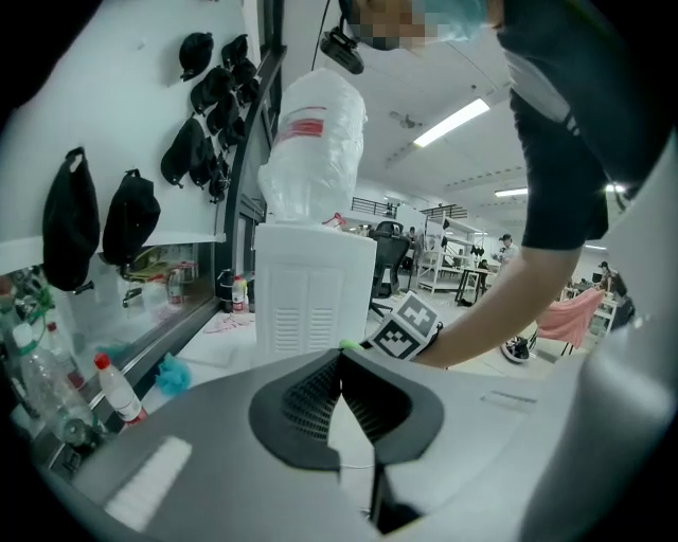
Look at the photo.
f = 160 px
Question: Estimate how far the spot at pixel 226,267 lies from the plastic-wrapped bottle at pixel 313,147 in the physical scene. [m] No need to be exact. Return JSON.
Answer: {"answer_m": 0.9}

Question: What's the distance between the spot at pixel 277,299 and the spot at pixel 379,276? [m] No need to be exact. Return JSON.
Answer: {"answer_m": 1.5}

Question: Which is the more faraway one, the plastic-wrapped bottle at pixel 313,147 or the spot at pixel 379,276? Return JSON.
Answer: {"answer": "spot at pixel 379,276"}

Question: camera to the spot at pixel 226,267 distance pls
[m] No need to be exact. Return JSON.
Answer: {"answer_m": 0.9}

